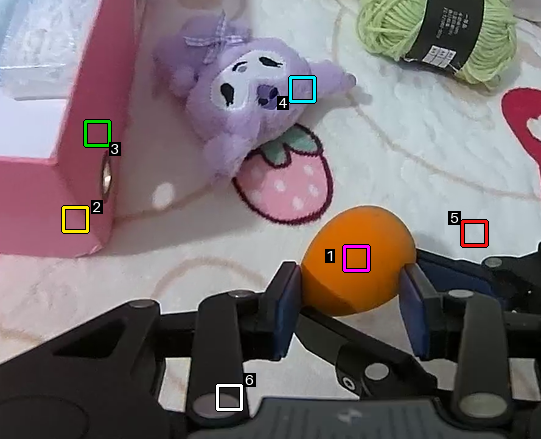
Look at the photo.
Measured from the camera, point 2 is 17.9 cm away.
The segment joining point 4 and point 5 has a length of 14.0 cm.
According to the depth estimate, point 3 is 19.2 cm from the camera.
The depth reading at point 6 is 6.7 cm.
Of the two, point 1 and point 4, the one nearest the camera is point 1.
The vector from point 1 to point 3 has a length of 12.5 cm.
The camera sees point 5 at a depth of 26.6 cm.
